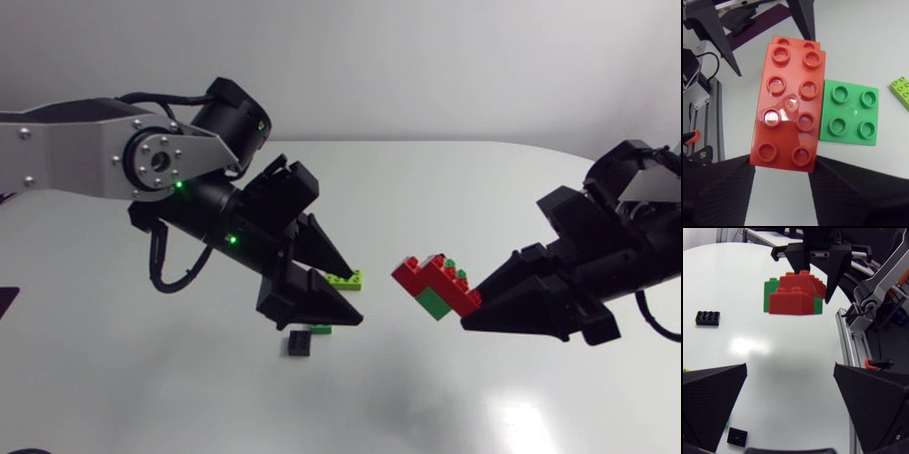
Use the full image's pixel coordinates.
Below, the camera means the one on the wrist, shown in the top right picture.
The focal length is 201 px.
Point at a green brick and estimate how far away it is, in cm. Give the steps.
Position in the image: (852, 112)
Edge pixels: (847, 144), (852, 83)
Size in pixels = √((852 - 847)² + (144 - 83)²) = 61 px
True size ≈ 3.1 cm
Depth = focal length × true size / size in pixels = 201 × 3.1 / 61 = 10.2 cm
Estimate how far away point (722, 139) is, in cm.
43.1
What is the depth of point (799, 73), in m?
0.099
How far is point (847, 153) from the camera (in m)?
0.287
